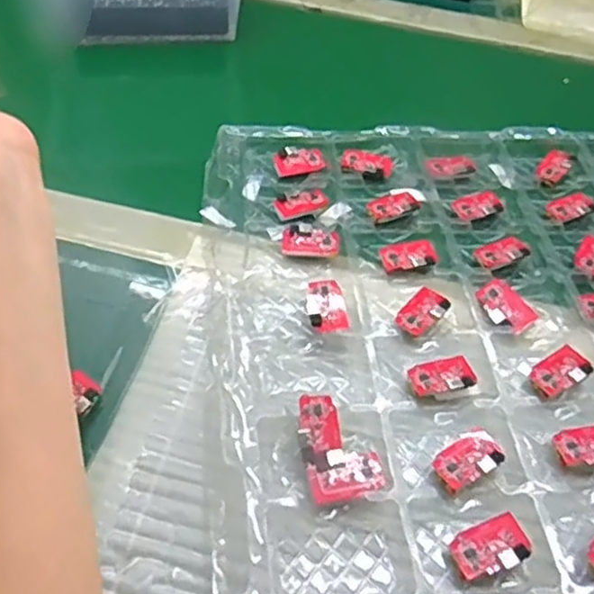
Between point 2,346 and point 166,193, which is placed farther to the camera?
point 166,193

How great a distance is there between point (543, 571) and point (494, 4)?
54.8 centimetres

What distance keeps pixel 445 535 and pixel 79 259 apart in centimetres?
26.0

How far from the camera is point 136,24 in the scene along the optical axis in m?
0.585

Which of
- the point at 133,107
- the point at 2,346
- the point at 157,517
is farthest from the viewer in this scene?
the point at 133,107

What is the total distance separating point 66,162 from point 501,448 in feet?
1.591

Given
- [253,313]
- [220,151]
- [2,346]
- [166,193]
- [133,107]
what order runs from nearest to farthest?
[2,346]
[253,313]
[220,151]
[133,107]
[166,193]

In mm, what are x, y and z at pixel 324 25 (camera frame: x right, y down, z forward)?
(27, -265, 655)

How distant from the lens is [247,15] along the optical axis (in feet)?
2.115

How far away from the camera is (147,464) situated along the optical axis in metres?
0.360

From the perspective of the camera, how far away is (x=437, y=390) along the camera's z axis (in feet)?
1.291

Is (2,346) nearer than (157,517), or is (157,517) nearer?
(2,346)

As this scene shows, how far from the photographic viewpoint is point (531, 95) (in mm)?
675

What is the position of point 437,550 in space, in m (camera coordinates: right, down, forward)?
(0.065, 0.115, 0.345)

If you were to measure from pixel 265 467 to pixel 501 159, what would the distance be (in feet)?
1.006

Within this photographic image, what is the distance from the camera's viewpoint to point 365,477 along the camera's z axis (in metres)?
0.355

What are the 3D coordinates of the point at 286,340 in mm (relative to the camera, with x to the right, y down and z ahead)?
(-6, 23, 401)

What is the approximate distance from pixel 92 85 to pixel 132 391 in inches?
14.27

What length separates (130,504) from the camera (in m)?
0.347

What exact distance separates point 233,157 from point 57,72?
0.239 meters

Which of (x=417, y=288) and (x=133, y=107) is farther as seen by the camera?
(x=133, y=107)

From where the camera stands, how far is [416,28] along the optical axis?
64.7 cm

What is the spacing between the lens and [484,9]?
0.679m
